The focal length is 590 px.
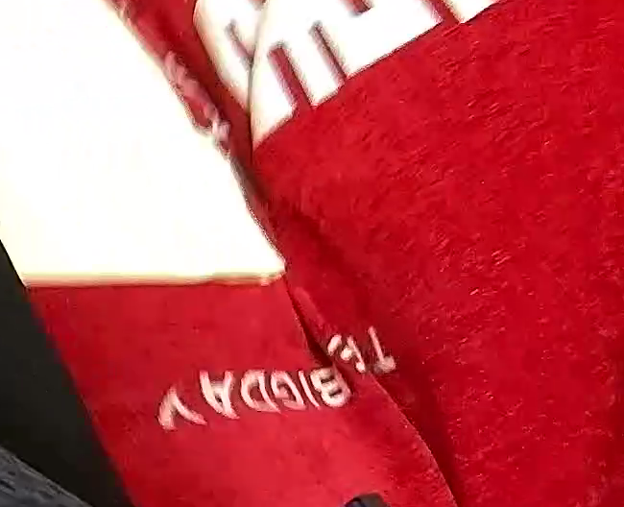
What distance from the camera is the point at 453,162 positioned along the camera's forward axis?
390mm

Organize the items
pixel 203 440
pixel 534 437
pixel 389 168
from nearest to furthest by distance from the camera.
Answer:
pixel 203 440
pixel 534 437
pixel 389 168

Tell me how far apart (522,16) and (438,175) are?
0.143 meters

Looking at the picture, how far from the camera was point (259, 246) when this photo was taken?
0.372 metres

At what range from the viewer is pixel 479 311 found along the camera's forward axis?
1.210 ft

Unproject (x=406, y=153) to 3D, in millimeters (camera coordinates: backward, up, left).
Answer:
(-399, 68, -67)

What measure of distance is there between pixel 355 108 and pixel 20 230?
25.5cm

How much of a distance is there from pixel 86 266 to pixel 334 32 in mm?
270

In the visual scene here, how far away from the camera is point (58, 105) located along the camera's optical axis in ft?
0.970

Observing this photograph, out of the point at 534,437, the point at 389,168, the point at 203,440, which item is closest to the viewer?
the point at 203,440

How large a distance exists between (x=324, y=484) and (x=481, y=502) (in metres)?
0.111

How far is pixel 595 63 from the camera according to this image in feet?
1.228

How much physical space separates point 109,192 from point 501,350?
0.823 feet

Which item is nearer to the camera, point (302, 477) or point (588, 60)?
point (302, 477)

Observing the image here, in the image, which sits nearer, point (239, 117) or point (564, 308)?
point (564, 308)

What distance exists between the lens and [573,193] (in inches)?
14.35

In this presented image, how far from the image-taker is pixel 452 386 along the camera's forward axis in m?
0.368

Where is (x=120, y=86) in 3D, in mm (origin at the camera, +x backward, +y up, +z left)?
(-349, 107, 114)

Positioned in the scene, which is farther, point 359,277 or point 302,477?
point 359,277

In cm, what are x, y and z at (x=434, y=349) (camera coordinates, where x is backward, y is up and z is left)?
(-37.7, -5.8, -8.1)

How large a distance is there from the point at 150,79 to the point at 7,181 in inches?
6.51

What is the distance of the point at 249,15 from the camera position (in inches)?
17.30

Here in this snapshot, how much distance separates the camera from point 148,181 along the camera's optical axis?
0.321 m
